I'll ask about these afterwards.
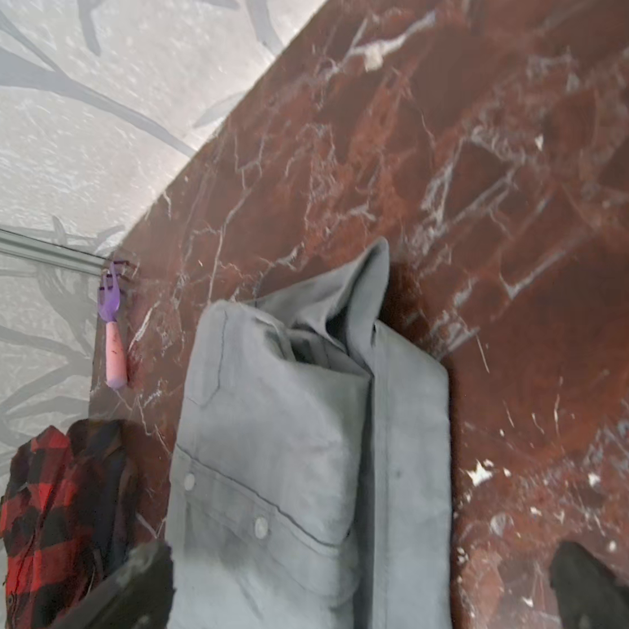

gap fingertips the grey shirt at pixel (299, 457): 12.4 centimeters
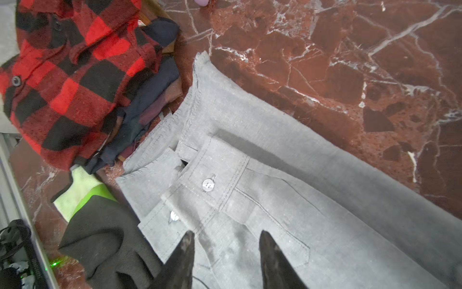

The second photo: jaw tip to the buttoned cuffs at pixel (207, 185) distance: 8.1 centimeters
